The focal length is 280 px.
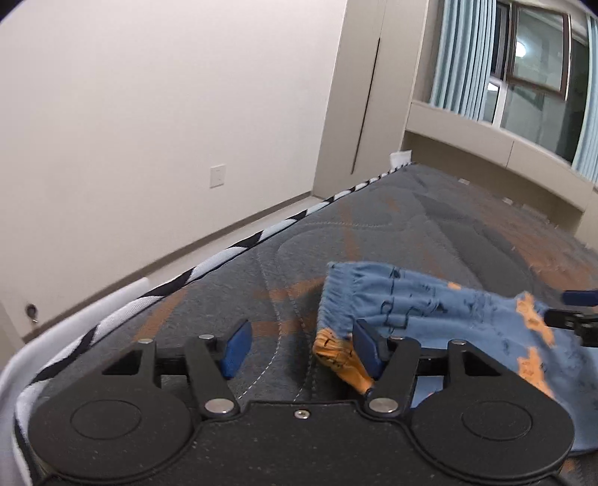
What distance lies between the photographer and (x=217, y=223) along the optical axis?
55.23 inches

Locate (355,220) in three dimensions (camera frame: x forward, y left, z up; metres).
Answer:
(0.408, -0.077, 0.054)

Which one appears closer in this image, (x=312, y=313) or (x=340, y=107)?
(x=312, y=313)

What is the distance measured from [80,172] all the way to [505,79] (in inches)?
110.41

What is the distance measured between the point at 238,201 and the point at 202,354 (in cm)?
145.4

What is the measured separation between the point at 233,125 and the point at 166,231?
58.5 centimetres

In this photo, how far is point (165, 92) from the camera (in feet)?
2.712

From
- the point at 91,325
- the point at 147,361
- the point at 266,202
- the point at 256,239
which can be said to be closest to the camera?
the point at 147,361

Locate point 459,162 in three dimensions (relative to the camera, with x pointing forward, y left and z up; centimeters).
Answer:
(178.5, -117.9, 71.4)

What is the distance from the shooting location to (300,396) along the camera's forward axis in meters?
0.152

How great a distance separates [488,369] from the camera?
7.4 cm

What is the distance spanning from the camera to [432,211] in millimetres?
534

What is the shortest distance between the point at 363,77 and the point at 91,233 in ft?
5.838

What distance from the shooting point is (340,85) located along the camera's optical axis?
165.2 centimetres

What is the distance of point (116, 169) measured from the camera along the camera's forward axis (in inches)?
32.01

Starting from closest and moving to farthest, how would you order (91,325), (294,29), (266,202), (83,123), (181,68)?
(91,325) → (83,123) → (181,68) → (294,29) → (266,202)

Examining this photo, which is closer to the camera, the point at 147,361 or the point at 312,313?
the point at 147,361

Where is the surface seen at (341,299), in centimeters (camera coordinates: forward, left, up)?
(18.6, -2.5, -2.9)

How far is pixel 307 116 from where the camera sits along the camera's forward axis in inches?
64.32

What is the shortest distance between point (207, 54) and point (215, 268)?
108.8 cm

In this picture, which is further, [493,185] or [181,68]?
[493,185]

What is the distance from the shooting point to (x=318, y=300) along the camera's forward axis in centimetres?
23.4

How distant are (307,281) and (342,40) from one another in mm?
1979
